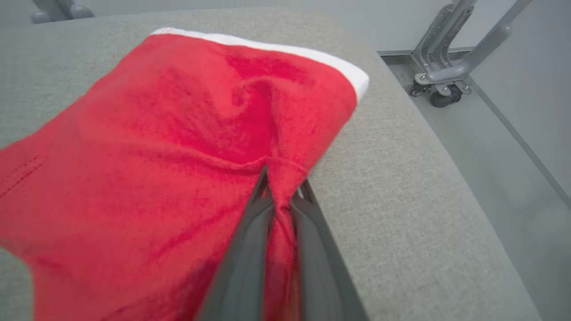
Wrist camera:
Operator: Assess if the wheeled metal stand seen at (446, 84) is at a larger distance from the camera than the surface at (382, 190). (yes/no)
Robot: yes
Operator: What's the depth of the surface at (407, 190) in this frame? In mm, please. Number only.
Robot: 146
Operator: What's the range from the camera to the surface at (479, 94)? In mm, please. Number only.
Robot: 738
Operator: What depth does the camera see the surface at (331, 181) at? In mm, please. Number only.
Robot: 144
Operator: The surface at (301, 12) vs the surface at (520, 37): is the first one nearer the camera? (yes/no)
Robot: yes
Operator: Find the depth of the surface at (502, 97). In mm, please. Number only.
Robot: 676
